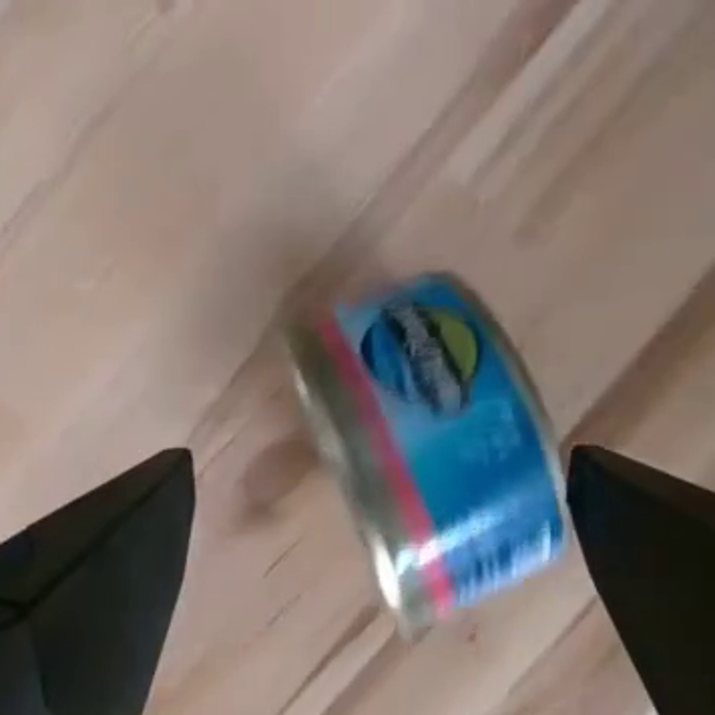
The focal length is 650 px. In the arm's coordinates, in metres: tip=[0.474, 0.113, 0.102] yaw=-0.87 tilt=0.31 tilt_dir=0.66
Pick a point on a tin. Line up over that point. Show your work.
Tin: pixel (436, 452)
Where the gripper would land: (359, 404)
Error right in the image ≈ 0.014 m
Error up in the image ≈ -0.004 m
Image right, in the arm's axes = (cos(yaw), sin(yaw)) = (cos(-0.87), sin(-0.87)) = (0.645, -0.764)
Image up, in the arm's axes = (-sin(yaw), cos(yaw)) = (0.764, 0.645)
Move = error right × image right + error up × image up = 0.014 × (0.645, -0.764) + (-0.004) × (0.764, 0.645) = (0.006, -0.013) m
Target = tip + move = (0.474, 0.113) + (0.006, -0.013) = (0.480, 0.100) m
Distance to move = √(0.006² + (-0.013)²) = 0.014 m
Already lined up (within 0.02 m)? 0.014 < 0.02, so yes
